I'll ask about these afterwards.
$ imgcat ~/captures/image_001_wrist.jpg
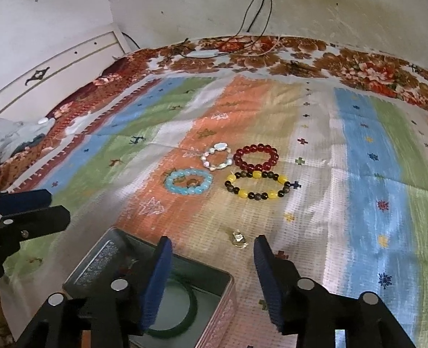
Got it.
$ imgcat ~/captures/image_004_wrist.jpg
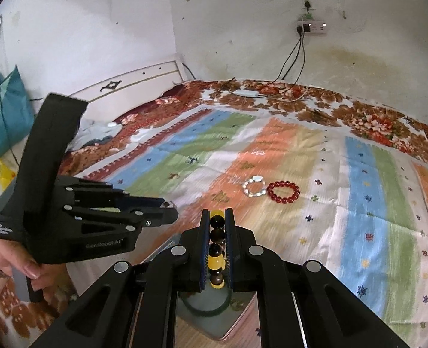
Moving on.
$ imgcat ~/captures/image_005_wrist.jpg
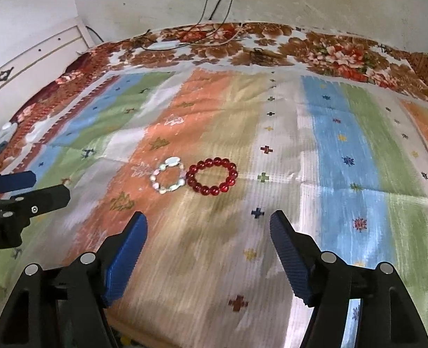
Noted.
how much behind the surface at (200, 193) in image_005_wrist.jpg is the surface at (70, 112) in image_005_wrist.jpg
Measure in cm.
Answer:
Just about 24 cm.
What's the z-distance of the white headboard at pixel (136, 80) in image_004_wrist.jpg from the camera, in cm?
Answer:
The depth is 100 cm.
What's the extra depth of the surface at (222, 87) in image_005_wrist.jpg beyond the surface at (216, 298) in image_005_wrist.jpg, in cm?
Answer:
30 cm, approximately.
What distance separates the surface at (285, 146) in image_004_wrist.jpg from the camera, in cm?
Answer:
It's 54 cm away.
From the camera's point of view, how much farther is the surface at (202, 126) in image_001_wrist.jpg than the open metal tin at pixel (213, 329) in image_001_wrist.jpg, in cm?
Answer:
The surface at (202, 126) in image_001_wrist.jpg is 34 cm farther back.
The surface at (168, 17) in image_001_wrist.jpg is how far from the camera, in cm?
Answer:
It's 98 cm away.
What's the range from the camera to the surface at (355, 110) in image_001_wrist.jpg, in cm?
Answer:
I'd estimate 48 cm.
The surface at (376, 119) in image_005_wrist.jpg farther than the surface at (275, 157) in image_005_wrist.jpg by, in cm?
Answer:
By about 6 cm.
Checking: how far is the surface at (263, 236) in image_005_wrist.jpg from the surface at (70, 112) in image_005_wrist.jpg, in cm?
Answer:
Straight line: 63 cm.
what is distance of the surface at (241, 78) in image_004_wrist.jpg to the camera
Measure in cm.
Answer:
The surface at (241, 78) in image_004_wrist.jpg sits about 109 cm away.
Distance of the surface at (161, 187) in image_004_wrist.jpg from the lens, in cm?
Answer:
Depth: 44 cm.
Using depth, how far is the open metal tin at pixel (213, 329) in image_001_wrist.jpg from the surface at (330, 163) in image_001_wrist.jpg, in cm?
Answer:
roughly 30 cm
